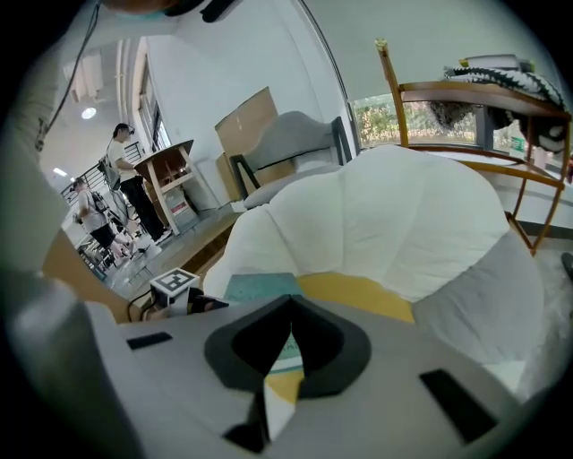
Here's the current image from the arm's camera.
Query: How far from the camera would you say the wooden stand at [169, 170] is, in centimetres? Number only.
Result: 145
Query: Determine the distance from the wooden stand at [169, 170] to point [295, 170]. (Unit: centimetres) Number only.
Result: 187
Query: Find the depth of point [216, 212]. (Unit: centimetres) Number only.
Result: 131
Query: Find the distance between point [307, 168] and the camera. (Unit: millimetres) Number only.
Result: 869
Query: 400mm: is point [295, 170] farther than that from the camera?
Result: Yes
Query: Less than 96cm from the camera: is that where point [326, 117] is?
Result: Yes
